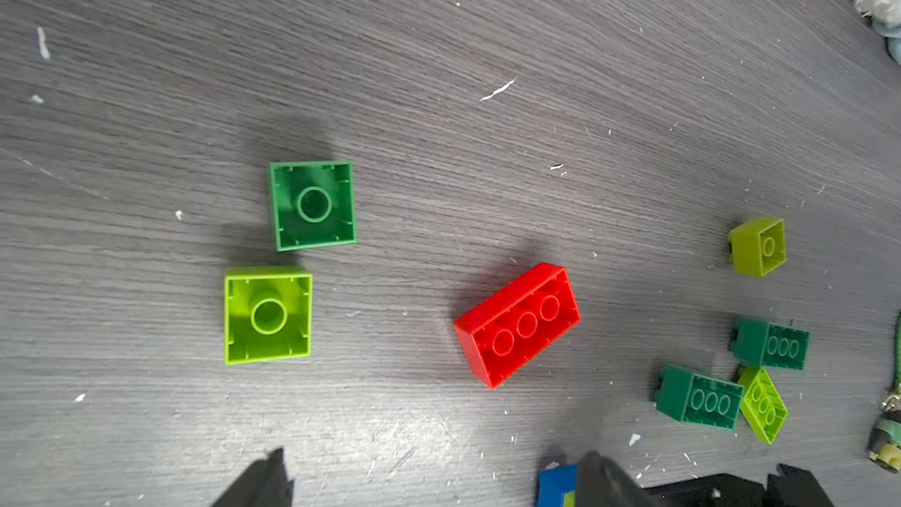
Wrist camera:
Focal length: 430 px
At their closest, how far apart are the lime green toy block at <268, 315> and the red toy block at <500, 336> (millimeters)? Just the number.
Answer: 71
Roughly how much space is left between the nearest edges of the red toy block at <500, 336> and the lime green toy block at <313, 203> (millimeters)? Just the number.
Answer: 68
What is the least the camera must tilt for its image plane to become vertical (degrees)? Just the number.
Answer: 60
